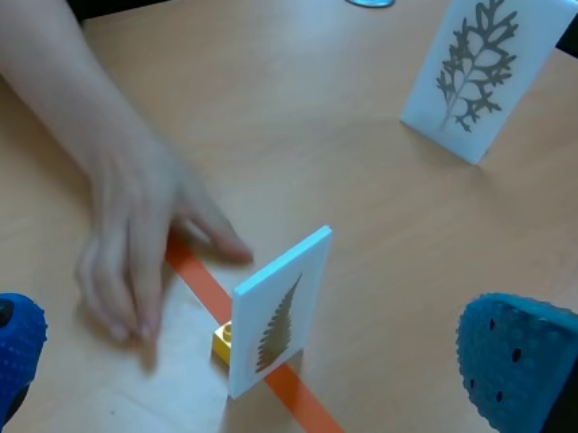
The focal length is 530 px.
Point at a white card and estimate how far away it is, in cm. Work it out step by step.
Position in the image: (503, 27)
Opposite edges: (436, 37), (528, 84)
Span in pixels = sqrt((528 - 436)**2 + (84 - 37)**2) = 103 px
Actual span ~ 8.9 cm
Depth = focal length * actual span / span in pixels = 530 * 8.9 / 103 = 45.8 cm
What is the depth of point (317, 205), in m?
0.440
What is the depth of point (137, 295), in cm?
34.9
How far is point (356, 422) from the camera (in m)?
0.324
